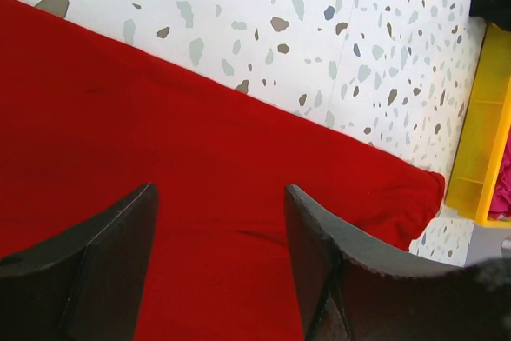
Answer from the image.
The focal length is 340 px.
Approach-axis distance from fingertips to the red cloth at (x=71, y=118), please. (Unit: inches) The red cloth at (x=71, y=118) is 2.4 in ahead.
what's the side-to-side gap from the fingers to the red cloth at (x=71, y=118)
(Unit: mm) Looks like 90 mm to the left.
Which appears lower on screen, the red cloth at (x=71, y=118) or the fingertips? The fingertips are lower in the photo.
